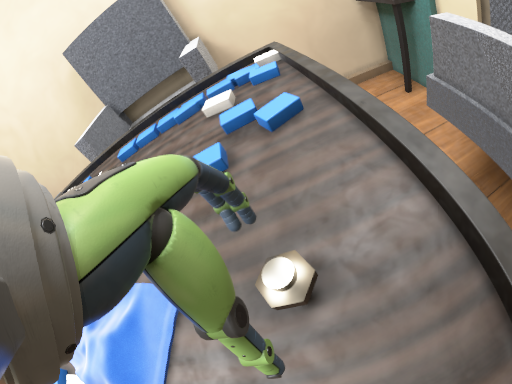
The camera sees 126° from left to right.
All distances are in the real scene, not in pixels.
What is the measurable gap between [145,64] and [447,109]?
60.63 inches

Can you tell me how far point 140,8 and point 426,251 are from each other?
5.123 feet

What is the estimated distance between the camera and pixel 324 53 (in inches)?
56.88

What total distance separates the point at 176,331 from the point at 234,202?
0.187 meters

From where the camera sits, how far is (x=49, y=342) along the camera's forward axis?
25 millimetres

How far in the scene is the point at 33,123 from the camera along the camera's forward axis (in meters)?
1.225

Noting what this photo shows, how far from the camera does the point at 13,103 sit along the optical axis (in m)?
1.038

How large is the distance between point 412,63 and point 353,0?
2.054ft

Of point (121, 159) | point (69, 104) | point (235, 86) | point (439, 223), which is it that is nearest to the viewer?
point (439, 223)

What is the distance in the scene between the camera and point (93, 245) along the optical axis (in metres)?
0.048

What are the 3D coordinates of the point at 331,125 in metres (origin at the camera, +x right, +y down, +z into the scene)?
(0.119, -0.105, 0.343)

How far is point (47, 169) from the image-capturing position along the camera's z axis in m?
1.538

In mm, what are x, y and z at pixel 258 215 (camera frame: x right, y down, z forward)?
(3, 30, 299)

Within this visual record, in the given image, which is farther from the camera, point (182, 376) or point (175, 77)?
point (175, 77)

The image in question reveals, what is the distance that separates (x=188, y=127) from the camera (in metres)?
0.582

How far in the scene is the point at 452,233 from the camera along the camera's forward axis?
0.561ft

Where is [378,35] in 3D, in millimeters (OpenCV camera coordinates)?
(965, -1233, 1363)

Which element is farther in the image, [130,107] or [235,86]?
[130,107]

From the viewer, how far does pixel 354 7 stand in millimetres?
1198

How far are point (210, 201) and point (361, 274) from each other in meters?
0.159

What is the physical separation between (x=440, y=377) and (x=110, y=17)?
1727mm

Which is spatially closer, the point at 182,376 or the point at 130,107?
the point at 182,376

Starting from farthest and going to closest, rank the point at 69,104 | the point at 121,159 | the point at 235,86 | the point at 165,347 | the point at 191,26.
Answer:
the point at 69,104
the point at 191,26
the point at 121,159
the point at 235,86
the point at 165,347
